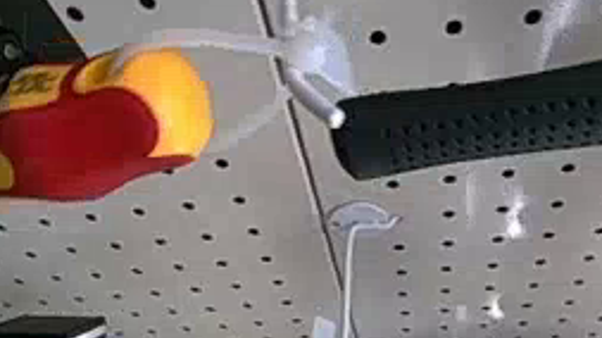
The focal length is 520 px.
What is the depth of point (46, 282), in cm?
34.9
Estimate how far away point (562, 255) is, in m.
0.320
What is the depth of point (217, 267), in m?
0.334
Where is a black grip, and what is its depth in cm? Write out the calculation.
Position in the image: (581, 96)
Edge pixels: (576, 65), (589, 147)
Apparent span = sqrt((589 - 576)^2 + (147 - 65)^2) = 83 px
Actual span: about 2.1 cm
Depth = focal length * actual span / apparent span = 520 * 2.1 / 83 = 13.2 cm
